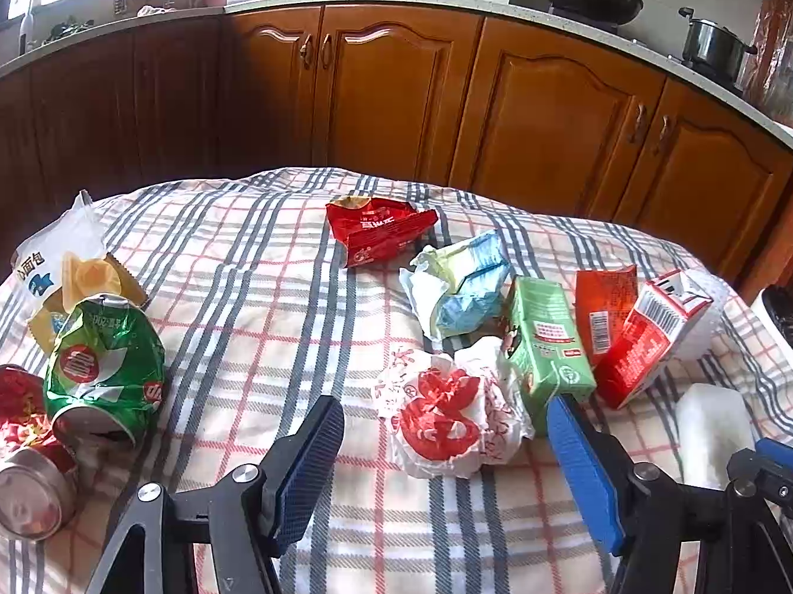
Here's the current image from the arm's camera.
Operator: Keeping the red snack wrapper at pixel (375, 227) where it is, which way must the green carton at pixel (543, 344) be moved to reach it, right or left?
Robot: left
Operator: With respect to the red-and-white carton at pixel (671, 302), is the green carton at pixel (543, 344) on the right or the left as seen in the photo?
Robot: left
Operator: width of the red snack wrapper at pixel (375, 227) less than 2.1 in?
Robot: no
